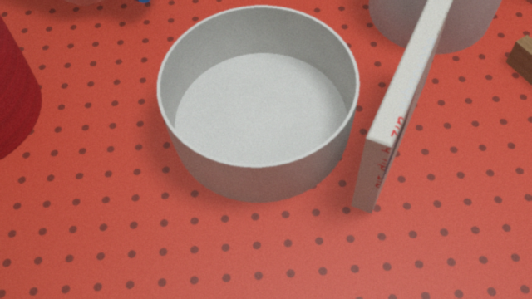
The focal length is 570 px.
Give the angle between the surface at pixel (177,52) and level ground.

89 deg.

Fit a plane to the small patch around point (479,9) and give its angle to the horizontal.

89 deg.

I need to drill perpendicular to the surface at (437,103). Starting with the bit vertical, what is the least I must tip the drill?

0 deg.

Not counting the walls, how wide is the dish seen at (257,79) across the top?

9.5 cm.

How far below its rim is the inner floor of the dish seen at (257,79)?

3.5 cm.

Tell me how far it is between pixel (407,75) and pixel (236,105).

10.4 cm.

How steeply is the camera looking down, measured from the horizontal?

59 deg.

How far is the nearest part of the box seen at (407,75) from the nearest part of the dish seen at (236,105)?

1.3 cm.

